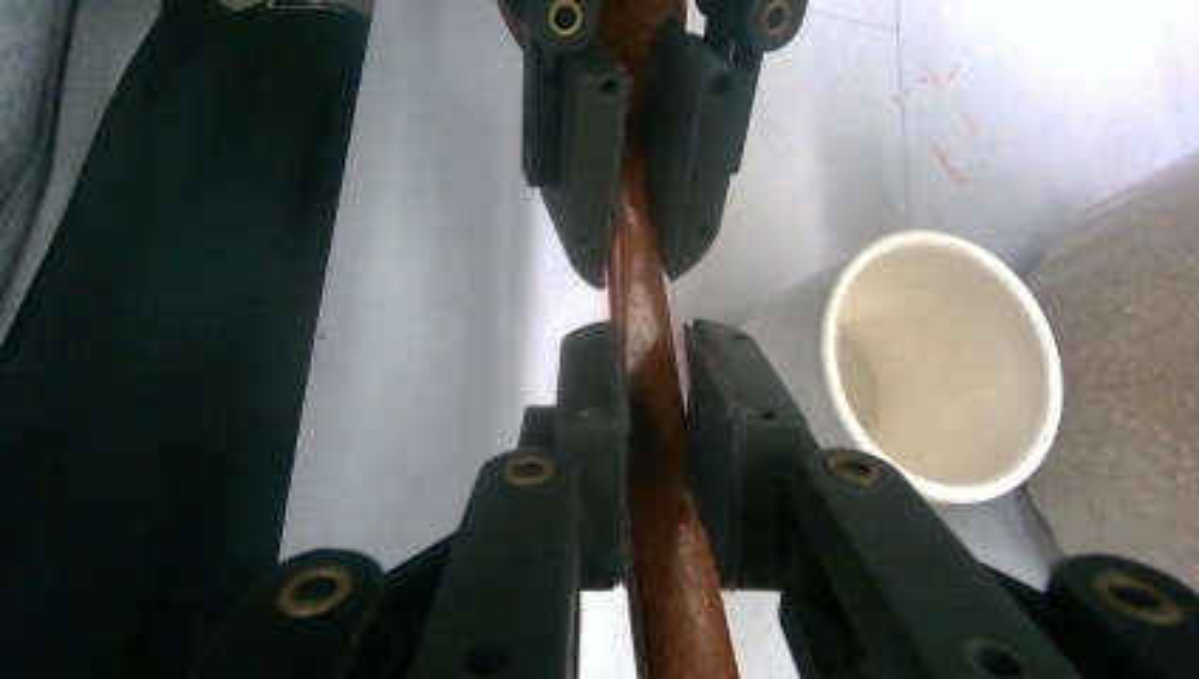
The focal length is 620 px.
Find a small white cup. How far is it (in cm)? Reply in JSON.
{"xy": [906, 340], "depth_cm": 18.3}
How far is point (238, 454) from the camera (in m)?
0.175
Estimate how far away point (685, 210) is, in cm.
9.8
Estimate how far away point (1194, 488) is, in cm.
14.7
